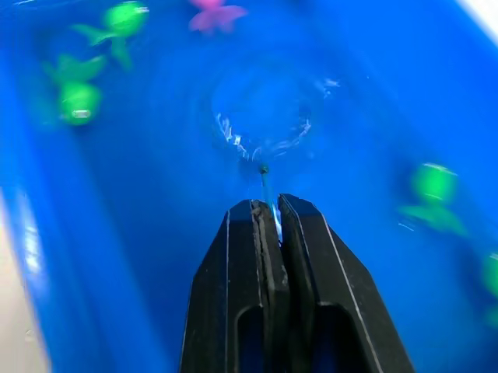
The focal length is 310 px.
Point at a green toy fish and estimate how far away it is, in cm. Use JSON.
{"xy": [434, 182], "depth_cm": 15.1}
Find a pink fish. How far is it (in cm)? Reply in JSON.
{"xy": [215, 15], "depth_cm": 17.2}
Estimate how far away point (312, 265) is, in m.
0.061
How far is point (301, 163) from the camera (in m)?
0.156
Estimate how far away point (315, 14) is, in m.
0.182
